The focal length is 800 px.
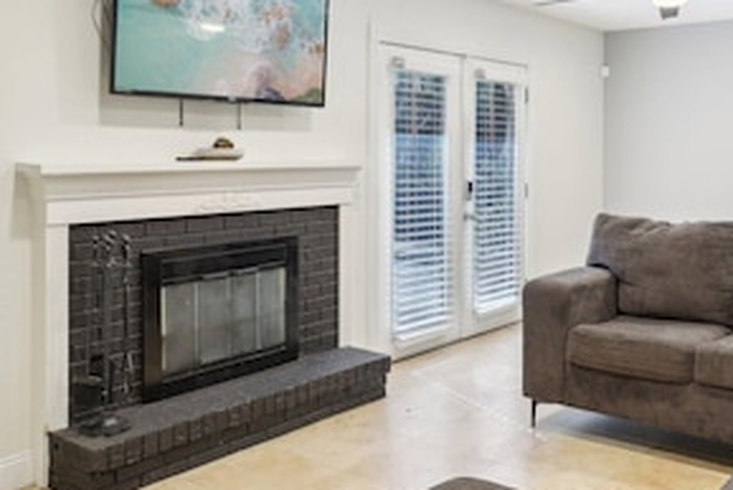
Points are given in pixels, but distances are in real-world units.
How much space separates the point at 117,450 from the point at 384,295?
7.04 feet

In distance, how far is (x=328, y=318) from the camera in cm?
459

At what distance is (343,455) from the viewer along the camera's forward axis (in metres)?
3.70

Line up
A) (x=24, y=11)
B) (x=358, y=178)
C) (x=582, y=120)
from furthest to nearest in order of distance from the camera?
1. (x=582, y=120)
2. (x=358, y=178)
3. (x=24, y=11)

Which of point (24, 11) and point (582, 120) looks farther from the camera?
point (582, 120)

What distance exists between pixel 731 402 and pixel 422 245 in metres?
2.38

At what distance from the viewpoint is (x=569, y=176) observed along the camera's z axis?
6.73 m

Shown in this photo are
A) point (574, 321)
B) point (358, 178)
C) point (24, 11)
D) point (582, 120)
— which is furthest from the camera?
point (582, 120)

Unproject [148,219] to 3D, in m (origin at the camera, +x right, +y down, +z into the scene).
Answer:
(-0.96, -0.13, 3.67)

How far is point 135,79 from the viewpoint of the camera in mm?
3544

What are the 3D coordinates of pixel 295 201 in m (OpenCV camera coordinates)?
(-0.37, -0.24, 4.31)

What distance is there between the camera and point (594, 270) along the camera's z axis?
4.20 meters

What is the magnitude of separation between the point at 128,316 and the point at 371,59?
2117 millimetres

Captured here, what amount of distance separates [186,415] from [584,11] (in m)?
4.37

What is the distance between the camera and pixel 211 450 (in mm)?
3650

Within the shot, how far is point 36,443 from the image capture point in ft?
11.4

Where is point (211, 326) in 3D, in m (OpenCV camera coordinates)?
(-0.73, 0.37, 3.98)

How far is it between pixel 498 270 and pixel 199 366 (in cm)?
280

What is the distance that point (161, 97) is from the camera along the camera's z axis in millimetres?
3731

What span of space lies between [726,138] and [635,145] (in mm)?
806

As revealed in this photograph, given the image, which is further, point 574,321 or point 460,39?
point 460,39

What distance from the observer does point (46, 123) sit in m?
3.41

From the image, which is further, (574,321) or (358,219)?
(358,219)
